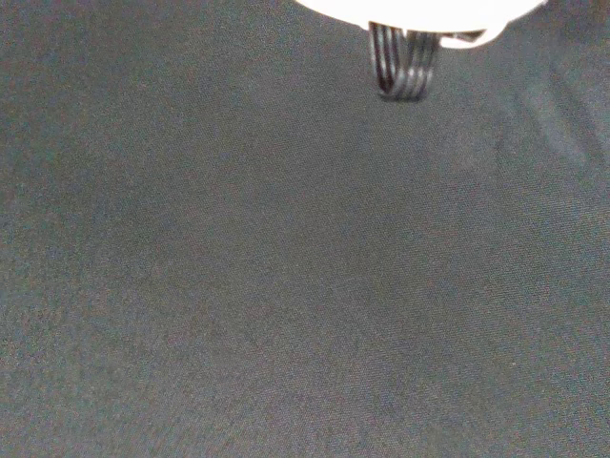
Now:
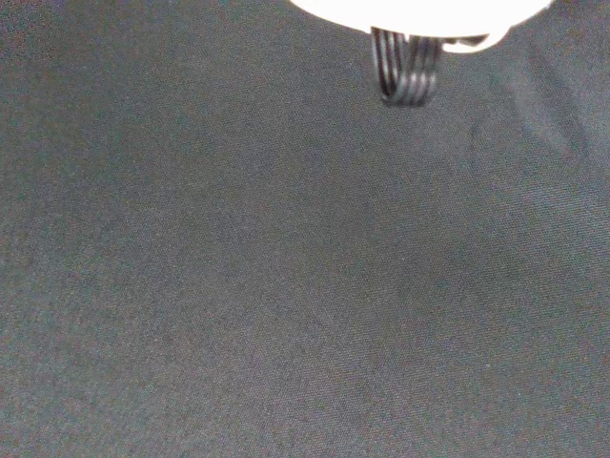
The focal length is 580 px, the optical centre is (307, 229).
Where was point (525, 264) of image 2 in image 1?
[548, 269]
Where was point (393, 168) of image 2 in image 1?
[424, 179]
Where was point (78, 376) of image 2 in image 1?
[133, 367]
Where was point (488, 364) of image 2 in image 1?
[514, 363]
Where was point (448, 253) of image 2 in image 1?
[475, 258]
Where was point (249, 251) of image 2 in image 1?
[291, 254]
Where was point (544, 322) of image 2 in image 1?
[566, 324]
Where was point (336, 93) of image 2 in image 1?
[372, 110]
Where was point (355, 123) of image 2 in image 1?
[389, 138]
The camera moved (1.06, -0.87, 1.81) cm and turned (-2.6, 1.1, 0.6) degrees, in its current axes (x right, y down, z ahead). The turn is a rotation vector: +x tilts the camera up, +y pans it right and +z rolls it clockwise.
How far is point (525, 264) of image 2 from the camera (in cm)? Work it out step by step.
Same point in image 1: (548, 269)
Lens distortion: small
Without the rotation = (548, 269) rotated by (2.6, -1.1, -0.6) degrees = (535, 240)
Shift in y = 240 − 264 = -24 px
Pixels from centre = 240 − 229 = 11 px
Depth = (focal length × move down − pixels from centre × move ahead) ÷ shift = (580 × (-0.87) − 11 × 1.81) ÷ (-24) = (-504.6 − 19.91) ÷ (-24) = -524.51 ÷ (-24) = 21.9 cm
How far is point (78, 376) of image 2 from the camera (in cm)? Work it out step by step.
Same point in image 1: (133, 367)
Lens distortion: small
Without the rotation = (133, 367) rotated by (2.6, -1.1, -0.6) degrees = (124, 342)
Shift in x = 124 − 78 = 46 px
Pixels from centre = 124 − 307 = -183 px
Depth = (focal length × move right − pixels from centre × move ahead) ÷ shift = (580 × 1.06 − (-183) × 1.81) ÷ 46 = (614.8 − (-331.23)) ÷ 46 = 946.03 ÷ 46 = 20.6 cm
